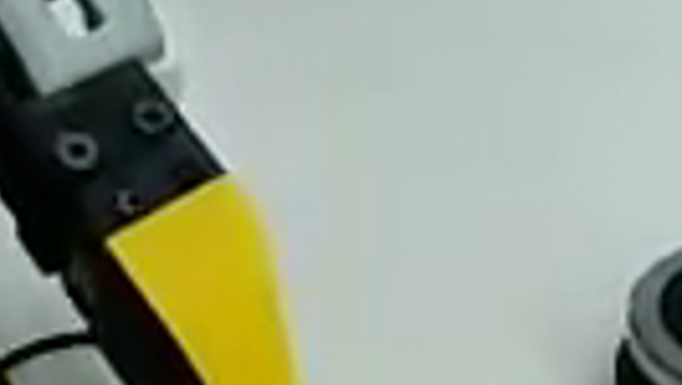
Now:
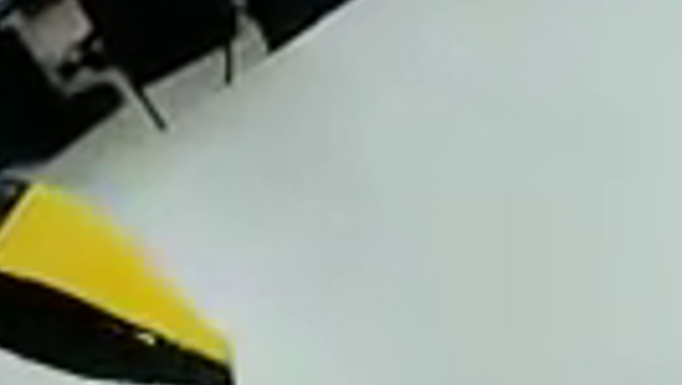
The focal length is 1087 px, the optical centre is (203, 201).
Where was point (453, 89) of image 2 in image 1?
out of view
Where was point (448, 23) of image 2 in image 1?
out of view
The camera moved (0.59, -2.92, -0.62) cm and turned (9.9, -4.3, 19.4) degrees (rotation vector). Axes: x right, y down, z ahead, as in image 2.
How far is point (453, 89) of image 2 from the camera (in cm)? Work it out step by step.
In image 1: out of view, so can't triangulate
Depth by eye ≈ 41.5 cm
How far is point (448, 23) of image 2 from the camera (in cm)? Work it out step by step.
In image 1: out of view, so can't triangulate
Depth by eye ≈ 48.7 cm
